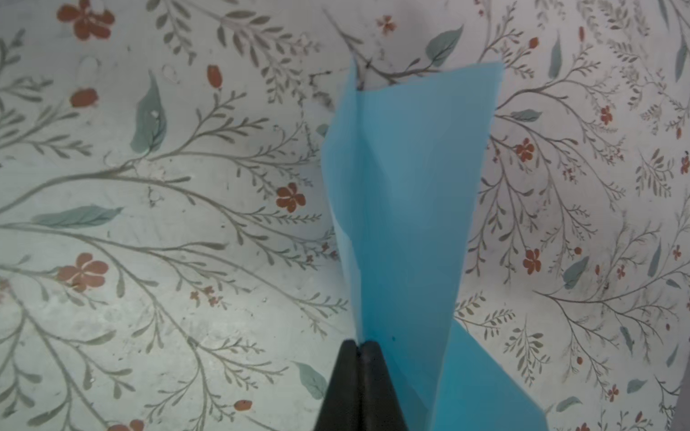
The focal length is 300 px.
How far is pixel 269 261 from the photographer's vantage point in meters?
0.158

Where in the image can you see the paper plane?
(410, 203)

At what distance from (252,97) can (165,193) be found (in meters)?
0.056

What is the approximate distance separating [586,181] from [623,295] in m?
0.112

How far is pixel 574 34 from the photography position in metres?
0.200

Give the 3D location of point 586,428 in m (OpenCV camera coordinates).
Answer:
(0.208, 0.170, 0.264)

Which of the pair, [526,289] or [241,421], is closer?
[241,421]

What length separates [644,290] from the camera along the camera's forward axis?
267mm

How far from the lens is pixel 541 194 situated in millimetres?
211

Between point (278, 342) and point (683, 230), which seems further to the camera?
point (683, 230)

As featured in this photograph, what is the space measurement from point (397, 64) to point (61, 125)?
0.504ft

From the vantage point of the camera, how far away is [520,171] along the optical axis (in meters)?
0.201

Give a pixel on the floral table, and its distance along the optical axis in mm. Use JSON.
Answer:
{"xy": [119, 203], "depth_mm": 134}

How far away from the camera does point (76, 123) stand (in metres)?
0.125

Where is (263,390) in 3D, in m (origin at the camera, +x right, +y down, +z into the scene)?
(-0.041, 0.083, 0.167)

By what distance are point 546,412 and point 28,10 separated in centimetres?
37.6

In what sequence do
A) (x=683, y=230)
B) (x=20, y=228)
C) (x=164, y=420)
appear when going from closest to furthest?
(x=20, y=228)
(x=164, y=420)
(x=683, y=230)

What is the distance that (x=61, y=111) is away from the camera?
4.85 inches

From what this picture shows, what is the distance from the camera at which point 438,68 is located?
17.0cm
